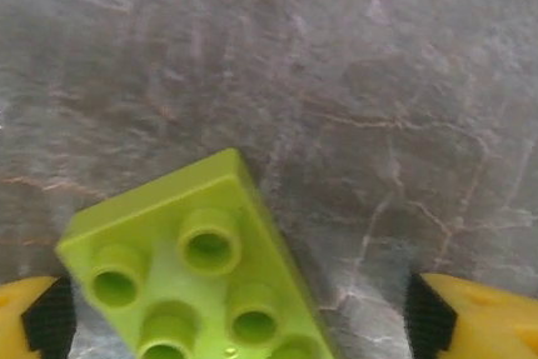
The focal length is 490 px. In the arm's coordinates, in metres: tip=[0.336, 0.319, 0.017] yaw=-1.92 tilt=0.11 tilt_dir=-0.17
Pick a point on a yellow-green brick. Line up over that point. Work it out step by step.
Yellow-green brick: pixel (208, 315)
Where the gripper would land: (238, 296)
Gap right in the picture ~ -0.006 m
Gap up in the picture ~ 0.004 m
Picture right, in the arm's axes = (cos(yaw), sin(yaw)) = (cos(-1.92), sin(-1.92)) = (-0.342, -0.940)
Picture up, in the arm's axes = (-sin(yaw), cos(yaw)) = (0.940, -0.342)
Move = gap right * picture right + gap up * picture up = -0.006 * (-0.342, -0.940) + 0.004 * (0.940, -0.342) = (0.006, 0.004) m
Goal = tip + move = (0.336, 0.319) + (0.006, 0.004) = (0.342, 0.323) m
Length of the move = sqrt(0.006**2 + 0.004**2) = 0.007 m
Lined up to begin with (within 0.02 m)? 0.007 < 0.02, so yes
